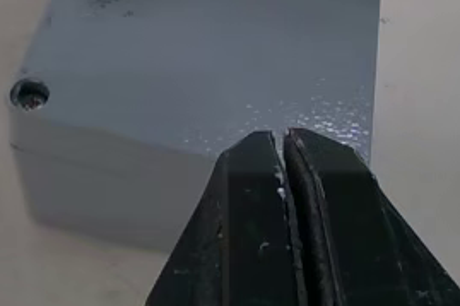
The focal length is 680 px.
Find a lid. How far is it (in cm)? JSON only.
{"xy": [199, 40], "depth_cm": 14.5}
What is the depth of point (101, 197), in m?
0.153
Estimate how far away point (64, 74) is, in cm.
13.5
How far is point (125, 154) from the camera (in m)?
0.136
